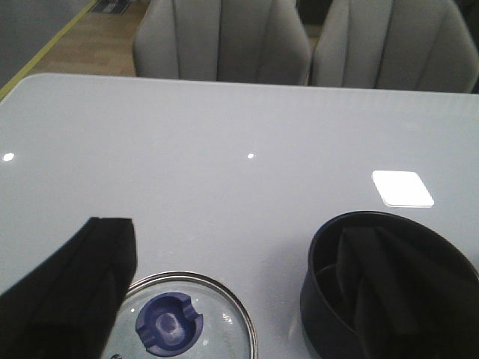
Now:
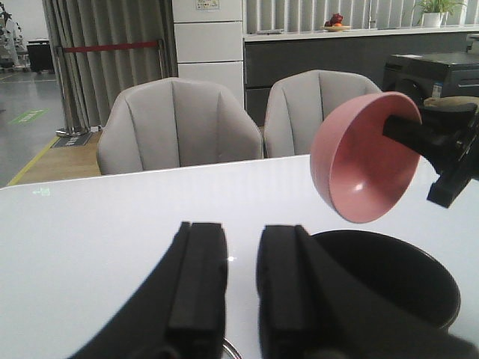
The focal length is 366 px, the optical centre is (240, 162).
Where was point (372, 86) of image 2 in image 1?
[453, 13]
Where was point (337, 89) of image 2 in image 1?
[412, 9]
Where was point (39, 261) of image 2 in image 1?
[68, 169]
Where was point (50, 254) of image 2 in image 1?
[79, 163]
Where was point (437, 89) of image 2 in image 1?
out of view
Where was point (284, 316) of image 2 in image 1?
on the gripper
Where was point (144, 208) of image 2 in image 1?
[176, 126]
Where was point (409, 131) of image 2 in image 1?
out of view
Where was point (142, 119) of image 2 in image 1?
[184, 12]
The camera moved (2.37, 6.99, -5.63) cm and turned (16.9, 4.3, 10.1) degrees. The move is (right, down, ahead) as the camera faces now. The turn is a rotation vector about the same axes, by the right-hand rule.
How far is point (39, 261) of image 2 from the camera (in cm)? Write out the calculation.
Same point in image 1: (68, 169)
Lens distortion: small
Corrected for the turn = (68, 169) rotated by (-16.9, -4.3, -10.1) degrees = (35, 320)
Disparity in y = 320 - 261 = 59 px
Pixels from centre = 320 - 162 = 158 px
Depth = (focal length * move down - pixels from centre * move ahead) / disparity = (366 * 6.99 - 158 * (-5.63)) / 59 = (2558.34 - (-889.54)) / 59 = 3447.88 / 59 = 58.4 cm
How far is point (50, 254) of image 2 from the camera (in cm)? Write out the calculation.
Same point in image 1: (79, 163)
Lens distortion: small
Corrected for the turn = (79, 163) rotated by (-16.9, -4.3, -10.1) degrees = (47, 311)
Disparity in y = 311 - 254 = 57 px
Pixels from centre = 311 - 162 = 149 px
Depth = (focal length * move down - pixels from centre * move ahead) / disparity = (366 * 6.99 - 149 * (-5.63)) / 57 = (2558.34 - (-838.87)) / 57 = 3397.21 / 57 = 59.6 cm
